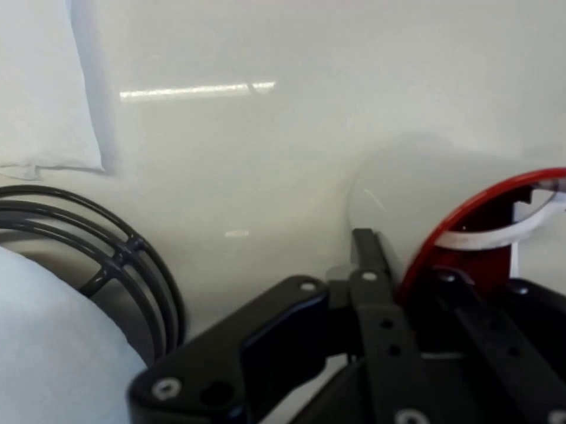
distance from camera to the spot at pixel column 13, row 345 - 17.7 centimeters
depth to the spot at pixel column 200, row 394 - 8.4 centimeters
lens-to-spot at pixel column 408, row 116 distance - 22.7 centimeters
3D distance between the spot at pixel column 408, row 116 and the spot at pixel column 420, row 89 - 1.4 centimeters
